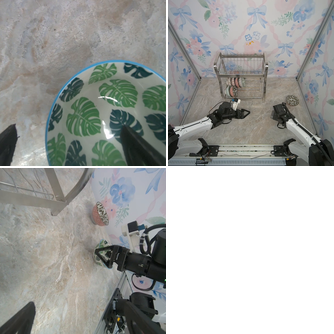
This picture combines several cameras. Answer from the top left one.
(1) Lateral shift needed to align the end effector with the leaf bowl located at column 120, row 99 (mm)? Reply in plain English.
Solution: The lateral shift required before the jaws line up with the leaf bowl located at column 120, row 99 is 66 millimeters to the right.
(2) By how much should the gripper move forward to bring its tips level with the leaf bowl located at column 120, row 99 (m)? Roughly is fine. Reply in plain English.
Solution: Ignoring sideways offset, the leaf bowl located at column 120, row 99 is ahead of the fingertips along the gripper's pointing direction by 0.04 meters.
